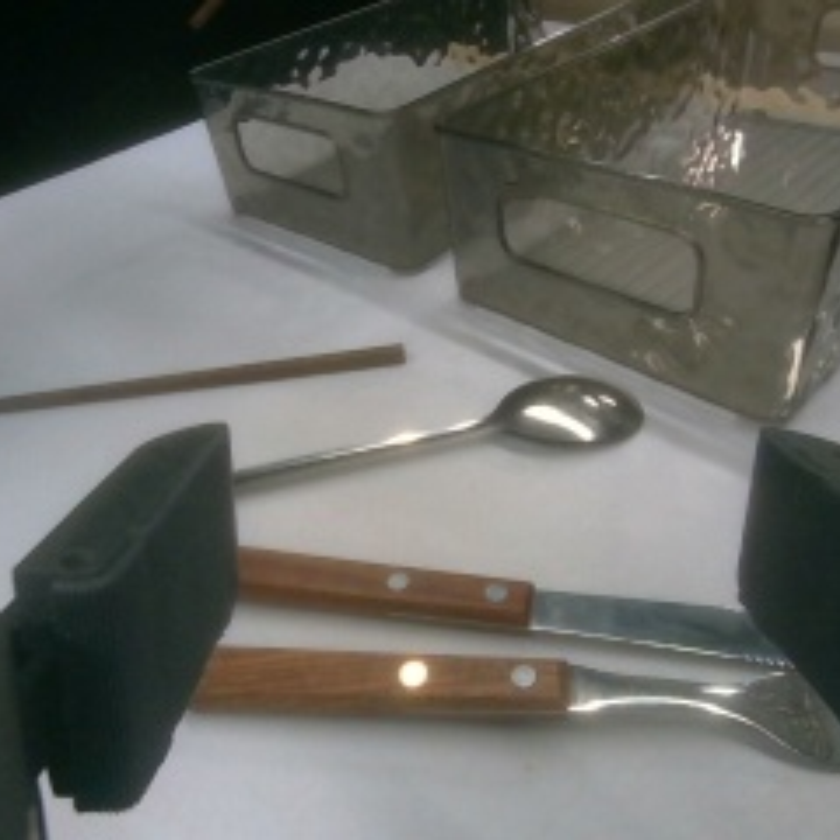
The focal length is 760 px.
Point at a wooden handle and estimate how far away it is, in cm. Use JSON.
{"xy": [257, 677], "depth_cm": 19.3}
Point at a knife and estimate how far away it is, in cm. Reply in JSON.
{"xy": [292, 579], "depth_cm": 21.7}
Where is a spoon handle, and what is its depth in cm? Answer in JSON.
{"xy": [407, 442], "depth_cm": 26.8}
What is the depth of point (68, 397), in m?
0.314
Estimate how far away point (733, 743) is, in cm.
17.7
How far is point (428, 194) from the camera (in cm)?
34.2
